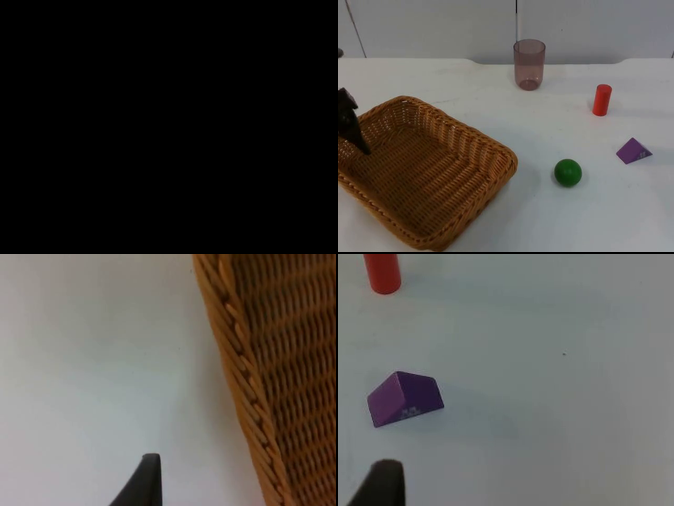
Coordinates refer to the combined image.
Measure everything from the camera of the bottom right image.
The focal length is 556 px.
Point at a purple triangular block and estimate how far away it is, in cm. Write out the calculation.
Location: (404, 398)
Edge pixels: (368, 405), (436, 385)
Apparent span = √((436 − 368)² + (405 − 385)²) = 71 px
Actual span ≈ 5.8 cm
Distance = focal length × actual span ÷ apparent span = 556 × 5.8 ÷ 71 = 45.4 cm
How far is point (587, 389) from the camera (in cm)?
45.5
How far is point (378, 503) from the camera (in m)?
0.096
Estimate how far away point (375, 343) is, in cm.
49.0
